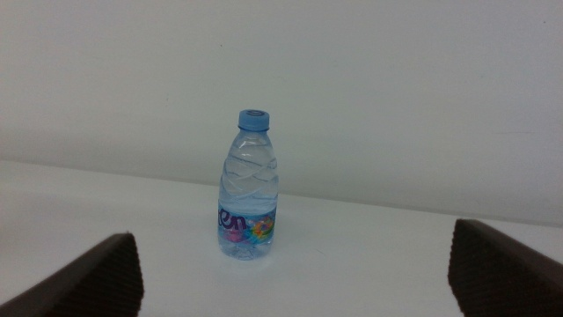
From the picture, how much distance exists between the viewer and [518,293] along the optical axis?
0.287 feet

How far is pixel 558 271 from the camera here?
0.300ft

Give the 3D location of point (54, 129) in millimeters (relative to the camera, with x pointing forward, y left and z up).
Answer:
(657, 363, 52)

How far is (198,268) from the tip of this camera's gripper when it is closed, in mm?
332

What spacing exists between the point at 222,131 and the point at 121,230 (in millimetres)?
228

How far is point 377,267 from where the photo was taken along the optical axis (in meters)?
0.465

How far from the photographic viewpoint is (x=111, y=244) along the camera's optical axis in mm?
110

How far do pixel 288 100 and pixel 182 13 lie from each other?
0.198 m

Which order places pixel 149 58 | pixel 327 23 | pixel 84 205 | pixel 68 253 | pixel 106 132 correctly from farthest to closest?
1. pixel 106 132
2. pixel 149 58
3. pixel 327 23
4. pixel 84 205
5. pixel 68 253

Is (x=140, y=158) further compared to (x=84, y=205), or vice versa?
(x=140, y=158)

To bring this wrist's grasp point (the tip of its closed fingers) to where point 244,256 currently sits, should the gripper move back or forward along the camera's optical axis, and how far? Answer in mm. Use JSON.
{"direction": "forward", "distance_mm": 317}

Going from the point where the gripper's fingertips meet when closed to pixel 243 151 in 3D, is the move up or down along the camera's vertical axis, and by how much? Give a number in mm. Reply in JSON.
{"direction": "up", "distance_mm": 41}

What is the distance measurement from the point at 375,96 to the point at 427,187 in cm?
17.8

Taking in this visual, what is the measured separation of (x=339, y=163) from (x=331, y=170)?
0.018 meters

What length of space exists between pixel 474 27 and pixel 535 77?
118 mm

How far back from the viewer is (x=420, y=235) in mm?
542

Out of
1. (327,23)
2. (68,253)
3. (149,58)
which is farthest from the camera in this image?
(149,58)

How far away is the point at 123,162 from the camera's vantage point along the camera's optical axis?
0.671m

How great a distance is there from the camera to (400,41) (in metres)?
0.568

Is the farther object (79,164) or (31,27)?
(79,164)

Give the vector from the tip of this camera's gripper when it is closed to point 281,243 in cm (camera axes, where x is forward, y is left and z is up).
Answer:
(36.6, -0.1, -6.9)

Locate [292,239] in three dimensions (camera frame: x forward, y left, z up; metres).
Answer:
(0.498, -0.022, -0.098)

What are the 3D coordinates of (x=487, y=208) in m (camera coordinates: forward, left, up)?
(0.656, -0.349, -0.078)

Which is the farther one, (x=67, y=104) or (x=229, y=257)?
(x=67, y=104)

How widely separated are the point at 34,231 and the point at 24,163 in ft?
0.696

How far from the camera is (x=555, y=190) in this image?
0.637 m

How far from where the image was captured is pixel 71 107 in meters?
0.641
